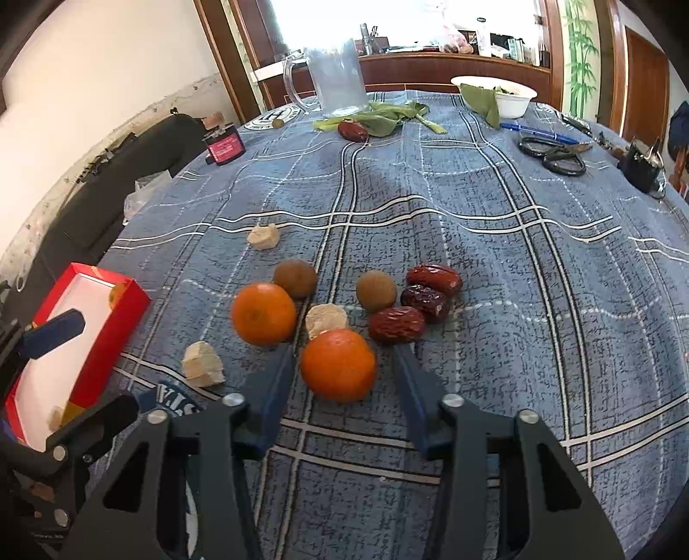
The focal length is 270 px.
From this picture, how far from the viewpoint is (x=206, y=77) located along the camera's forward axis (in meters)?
1.060

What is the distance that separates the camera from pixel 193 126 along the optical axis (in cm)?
96.7

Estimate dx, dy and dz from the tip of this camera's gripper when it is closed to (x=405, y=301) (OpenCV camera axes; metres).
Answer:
(0.032, -0.028, 0.003)

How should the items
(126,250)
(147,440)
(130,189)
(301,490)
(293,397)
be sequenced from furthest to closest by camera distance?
1. (130,189)
2. (126,250)
3. (293,397)
4. (301,490)
5. (147,440)

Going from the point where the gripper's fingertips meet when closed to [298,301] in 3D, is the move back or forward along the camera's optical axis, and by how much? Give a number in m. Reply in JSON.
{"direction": "forward", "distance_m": 0.029}

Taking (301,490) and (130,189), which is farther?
(130,189)

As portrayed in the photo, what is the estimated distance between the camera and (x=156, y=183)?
2.127 feet

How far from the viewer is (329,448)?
10.2cm

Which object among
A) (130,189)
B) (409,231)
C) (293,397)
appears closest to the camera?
(293,397)

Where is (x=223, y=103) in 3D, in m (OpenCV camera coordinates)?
(-0.716, -1.101, 1.216)

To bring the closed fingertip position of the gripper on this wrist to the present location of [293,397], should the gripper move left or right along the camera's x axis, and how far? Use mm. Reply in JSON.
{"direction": "left", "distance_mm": 24}

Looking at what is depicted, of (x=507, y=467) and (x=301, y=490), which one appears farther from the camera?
(x=301, y=490)

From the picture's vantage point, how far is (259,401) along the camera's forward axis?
77 mm

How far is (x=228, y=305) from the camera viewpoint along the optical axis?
171mm

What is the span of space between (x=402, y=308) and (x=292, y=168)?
0.234m

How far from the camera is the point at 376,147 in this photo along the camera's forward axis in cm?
26.8

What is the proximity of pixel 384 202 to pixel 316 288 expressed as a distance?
0.280ft

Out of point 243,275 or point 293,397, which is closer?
point 293,397

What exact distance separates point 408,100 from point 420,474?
48.4cm

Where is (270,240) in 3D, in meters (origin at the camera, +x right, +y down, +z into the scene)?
(-0.053, -0.033, 0.192)

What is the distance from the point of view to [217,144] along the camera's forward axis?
34.4 cm

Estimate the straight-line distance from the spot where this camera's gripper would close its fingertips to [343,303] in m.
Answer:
0.035

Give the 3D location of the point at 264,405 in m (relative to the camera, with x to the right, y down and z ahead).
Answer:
(-0.024, 0.038, 0.075)

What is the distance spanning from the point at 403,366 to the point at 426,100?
0.482 meters

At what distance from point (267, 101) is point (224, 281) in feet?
4.144

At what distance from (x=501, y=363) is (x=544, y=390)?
2.9 cm

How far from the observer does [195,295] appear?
0.582 ft
